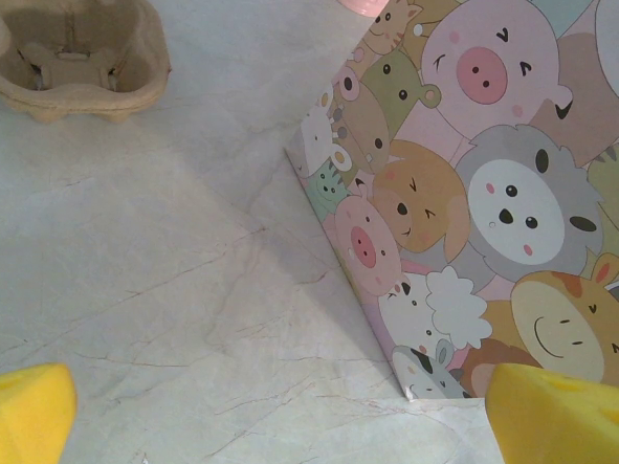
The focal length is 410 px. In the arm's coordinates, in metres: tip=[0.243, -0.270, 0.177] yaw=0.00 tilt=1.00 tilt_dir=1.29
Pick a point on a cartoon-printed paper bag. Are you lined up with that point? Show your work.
Cartoon-printed paper bag: pixel (455, 161)
Where the gripper would land, going straight down: (162, 422)
Offset right in the image ≈ 0.103 m
Offset up in the image ≈ 0.110 m
Image right, in the arm's axes = (cos(yaw), sin(yaw)) = (cos(0.00), sin(0.00)) = (1.000, 0.000)
Image up, in the arm's axes = (-sin(yaw), cos(yaw)) = (0.000, 1.000)
Move = offset right * image right + offset up * image up = 0.103 * (1.000, 0.000) + 0.110 * (0.000, 1.000) = (0.103, 0.110) m
Goal = tip + move = (0.243, -0.270) + (0.103, 0.110) = (0.346, -0.160) m
Length of the move = sqrt(0.103^2 + 0.110^2) = 0.151 m
Lined up (within 0.02 m)? 0.151 >= 0.02, so no
